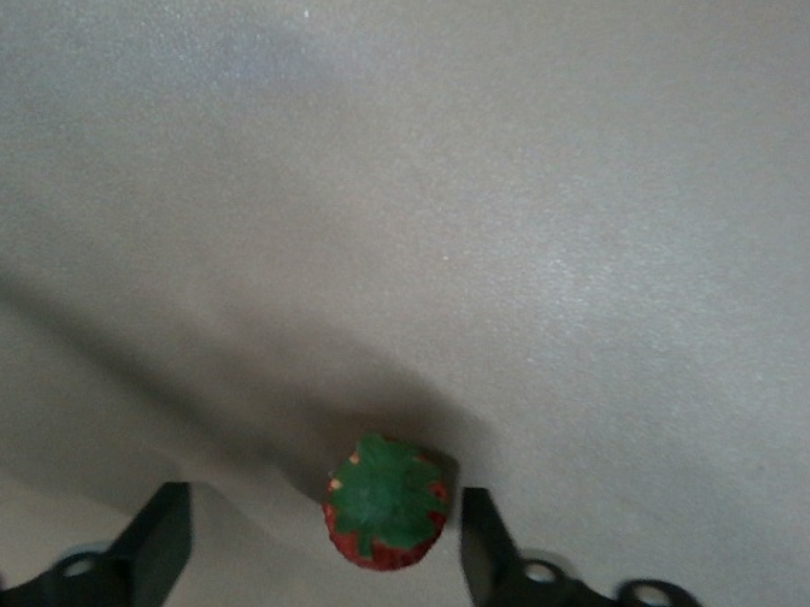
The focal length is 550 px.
Report the depth value at the strawberry.
[a] 0.213 m
[b] 0.136 m
=> [b]
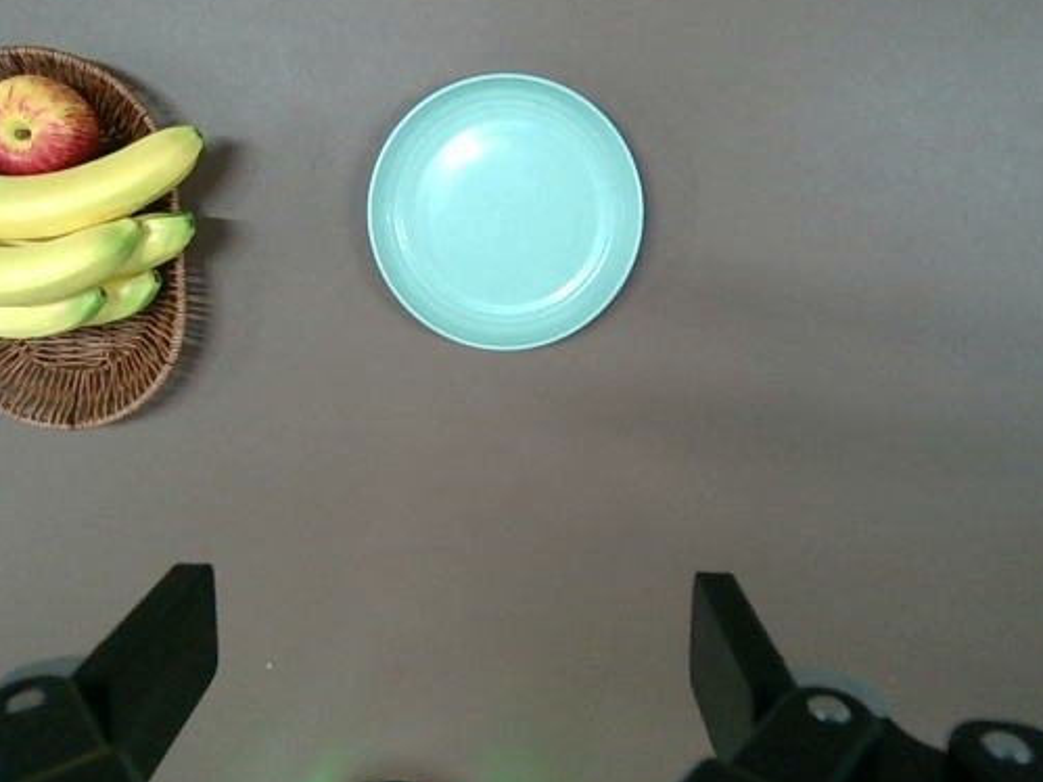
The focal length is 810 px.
Report the depth value at the wicker basket.
[a] 0.626 m
[b] 0.414 m
=> [a]
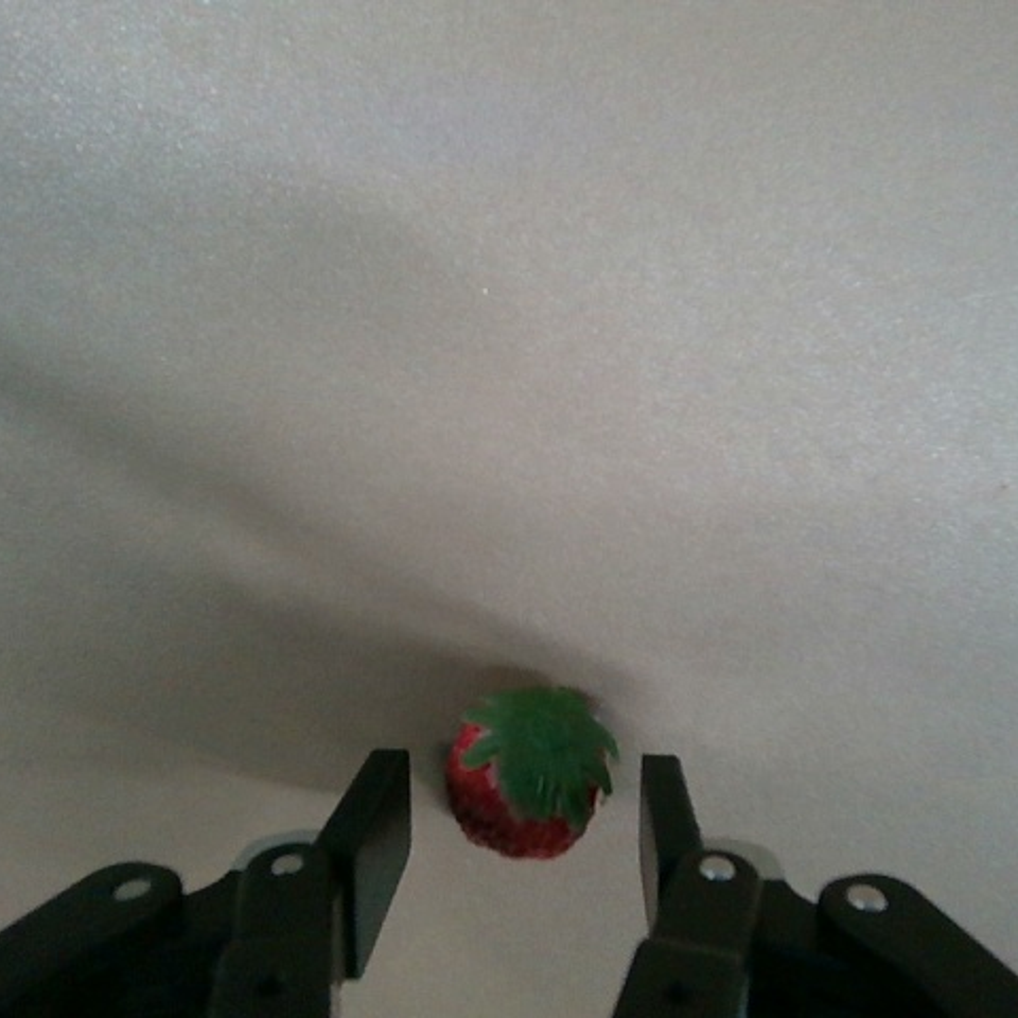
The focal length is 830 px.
Report the depth value at the strawberry.
[a] 0.266 m
[b] 0.827 m
[c] 0.469 m
[d] 0.151 m
=> [d]
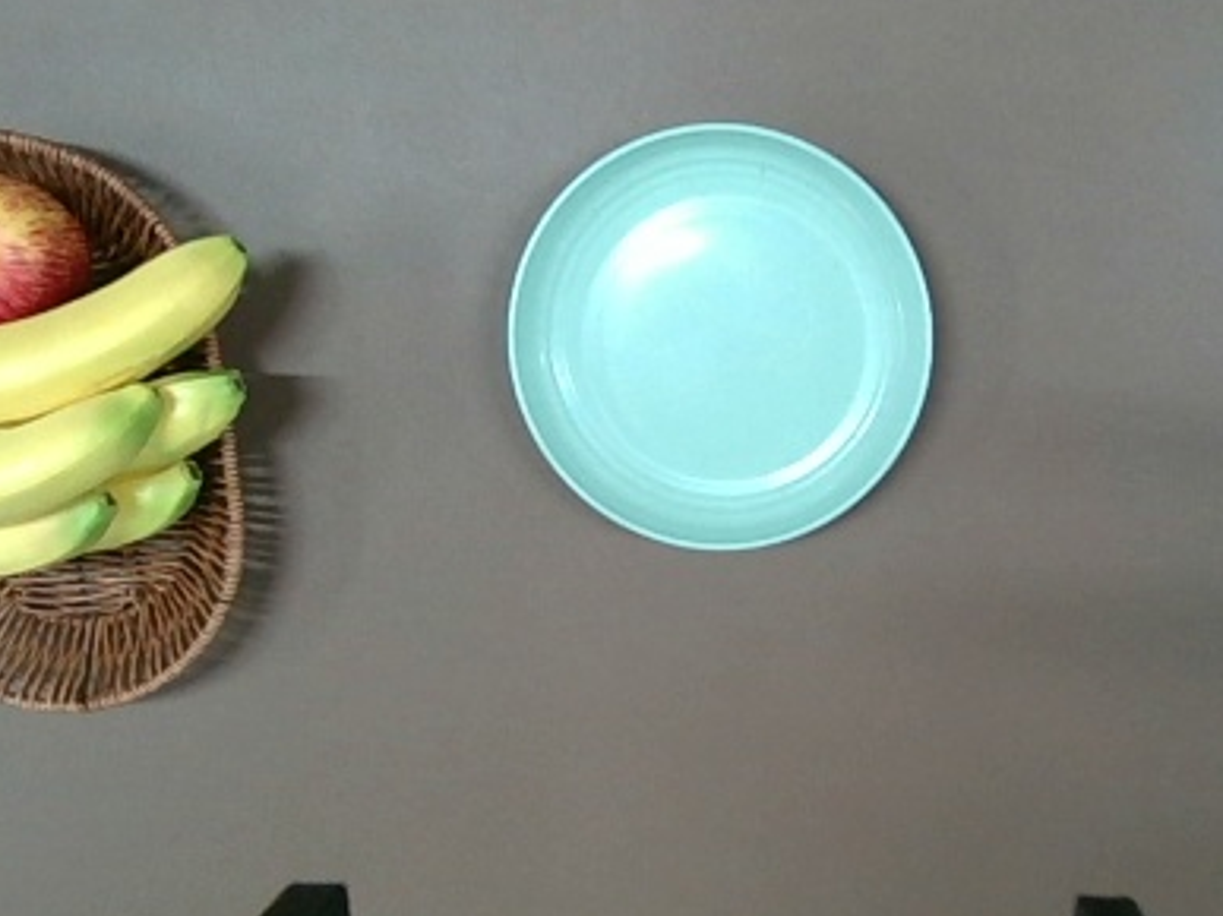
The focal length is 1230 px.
Report the depth value at the wicker basket.
[a] 0.904 m
[b] 0.620 m
=> [b]
